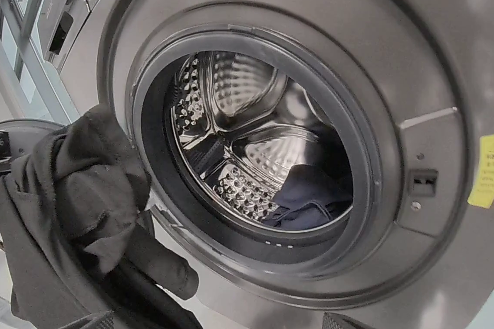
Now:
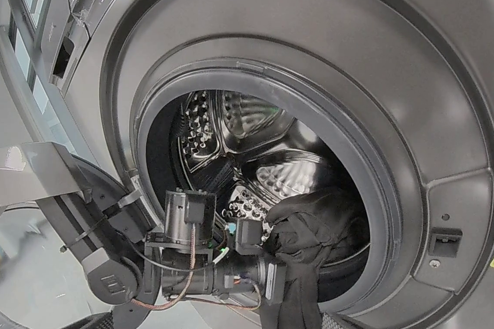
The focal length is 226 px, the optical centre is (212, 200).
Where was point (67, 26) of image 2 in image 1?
[67, 2]
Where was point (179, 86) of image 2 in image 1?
[176, 50]
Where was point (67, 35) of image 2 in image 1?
[67, 10]
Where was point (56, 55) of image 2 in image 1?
[54, 31]
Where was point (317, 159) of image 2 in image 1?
[304, 134]
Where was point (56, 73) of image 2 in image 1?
[53, 50]
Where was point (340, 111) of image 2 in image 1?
[320, 64]
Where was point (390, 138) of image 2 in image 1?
[364, 86]
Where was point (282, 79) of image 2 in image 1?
[269, 37]
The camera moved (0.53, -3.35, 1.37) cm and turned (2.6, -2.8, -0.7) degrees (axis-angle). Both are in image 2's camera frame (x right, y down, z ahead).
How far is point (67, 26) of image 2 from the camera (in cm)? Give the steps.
In image 1: (67, 2)
Lens distortion: too large to triangulate
Estimated depth ≈ 20.0 cm
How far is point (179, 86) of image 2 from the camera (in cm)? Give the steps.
In image 1: (176, 50)
Lens distortion: too large to triangulate
Estimated depth ≈ 17.8 cm
